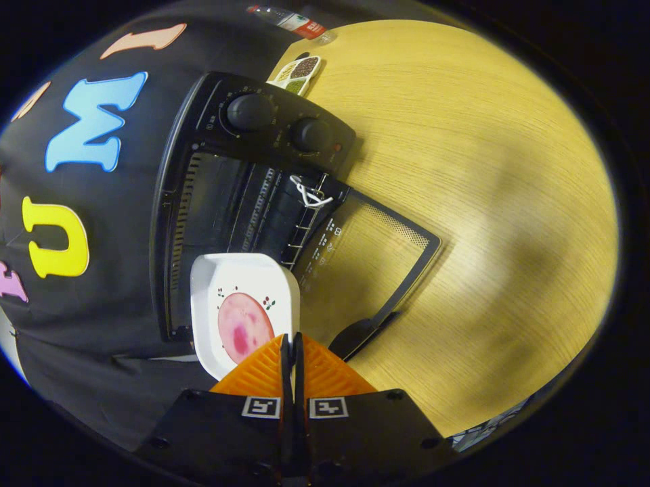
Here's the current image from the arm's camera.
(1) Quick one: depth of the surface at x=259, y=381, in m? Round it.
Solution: roughly 0.08 metres
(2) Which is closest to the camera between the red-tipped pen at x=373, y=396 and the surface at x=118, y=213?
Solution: I don't see any red-tipped pen in this image.
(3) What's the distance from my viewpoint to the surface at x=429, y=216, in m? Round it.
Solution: roughly 0.19 metres
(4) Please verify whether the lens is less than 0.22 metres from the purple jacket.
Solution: There isn't a purple jacket in this view.
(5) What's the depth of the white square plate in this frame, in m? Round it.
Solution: roughly 0.16 metres
